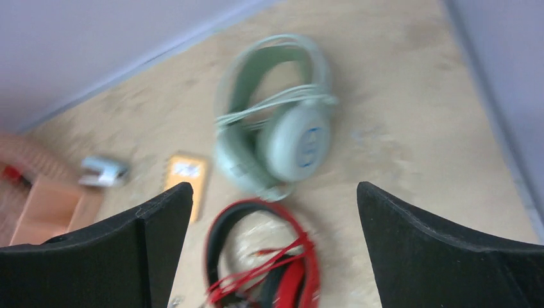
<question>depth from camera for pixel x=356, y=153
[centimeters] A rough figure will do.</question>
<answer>about 39 centimeters</answer>
